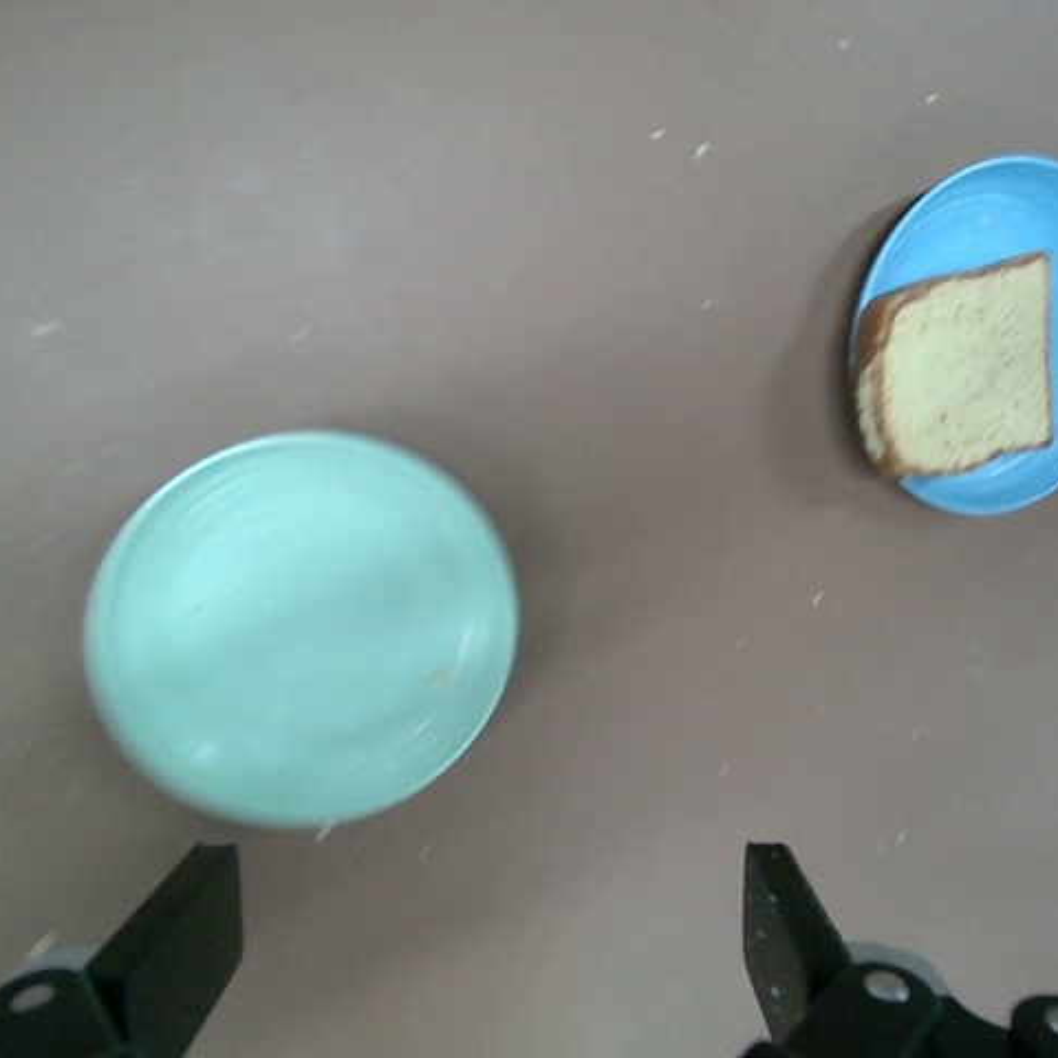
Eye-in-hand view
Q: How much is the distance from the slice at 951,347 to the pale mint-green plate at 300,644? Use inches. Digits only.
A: 15
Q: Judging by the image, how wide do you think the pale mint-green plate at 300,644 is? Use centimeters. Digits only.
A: 20
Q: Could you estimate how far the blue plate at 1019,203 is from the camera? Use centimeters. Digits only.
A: 48
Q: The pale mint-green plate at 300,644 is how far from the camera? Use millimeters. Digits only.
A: 432
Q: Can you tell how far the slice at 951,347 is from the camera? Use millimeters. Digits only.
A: 459
